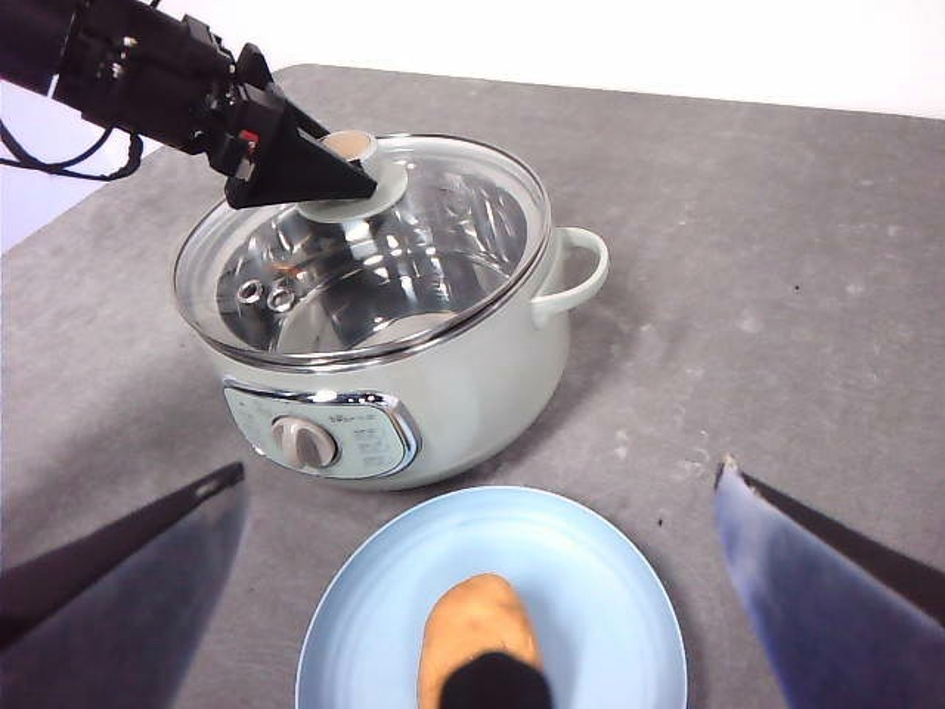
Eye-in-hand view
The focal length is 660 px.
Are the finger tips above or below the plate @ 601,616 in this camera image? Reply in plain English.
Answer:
In the camera image, the finger tips are above the plate @ 601,616.
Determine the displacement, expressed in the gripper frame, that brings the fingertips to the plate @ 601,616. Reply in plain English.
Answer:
To get to the plate @ 601,616: 6.5 centimetres to the right, 19.6 centimetres down and 17.4 centimetres forward.
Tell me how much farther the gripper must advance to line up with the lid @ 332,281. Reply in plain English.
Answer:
39.5 centimetres or so.
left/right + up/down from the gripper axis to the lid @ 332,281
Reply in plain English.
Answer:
In gripper coordinates, pointing the fingers straight at the lid @ 332,281 calls for a shift of 11.8 centimetres to the left and 6.6 centimetres down.
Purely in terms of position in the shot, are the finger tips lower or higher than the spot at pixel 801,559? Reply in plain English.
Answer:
The finger tips are higher in the shot.
